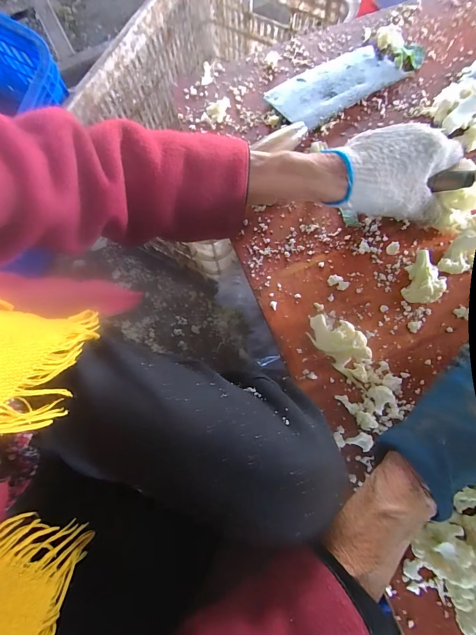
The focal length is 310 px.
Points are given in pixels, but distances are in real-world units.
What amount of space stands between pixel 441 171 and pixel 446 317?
143 millimetres

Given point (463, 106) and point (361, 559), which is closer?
point (361, 559)

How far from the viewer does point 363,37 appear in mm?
407

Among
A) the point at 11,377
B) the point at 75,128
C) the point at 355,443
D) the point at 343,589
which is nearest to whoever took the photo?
the point at 11,377

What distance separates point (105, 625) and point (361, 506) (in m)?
0.249

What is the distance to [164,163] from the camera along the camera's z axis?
25.3 cm

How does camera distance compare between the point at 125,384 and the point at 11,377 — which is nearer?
the point at 11,377

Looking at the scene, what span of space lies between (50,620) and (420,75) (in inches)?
24.81

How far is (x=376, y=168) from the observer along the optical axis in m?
0.260

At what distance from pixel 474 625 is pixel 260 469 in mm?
231

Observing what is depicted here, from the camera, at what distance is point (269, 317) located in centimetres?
32.7

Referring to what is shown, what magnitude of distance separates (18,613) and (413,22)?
2.298 feet

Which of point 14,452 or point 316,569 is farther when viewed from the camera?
point 14,452

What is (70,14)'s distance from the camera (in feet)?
2.891

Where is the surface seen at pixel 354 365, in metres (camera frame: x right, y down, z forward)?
(0.118, 0.048, 0.311)

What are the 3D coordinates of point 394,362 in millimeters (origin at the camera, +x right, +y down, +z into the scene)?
(159, 46, 313)

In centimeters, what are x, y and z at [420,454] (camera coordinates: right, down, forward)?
(13.4, 10.0, 22.5)

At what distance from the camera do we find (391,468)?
231 millimetres

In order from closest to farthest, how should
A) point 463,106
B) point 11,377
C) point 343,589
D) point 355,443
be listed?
point 11,377 < point 343,589 < point 355,443 < point 463,106

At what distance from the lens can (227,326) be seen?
2.262ft

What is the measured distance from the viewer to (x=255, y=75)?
0.403 metres

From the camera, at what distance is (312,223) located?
1.142 ft

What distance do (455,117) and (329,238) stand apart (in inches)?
7.89
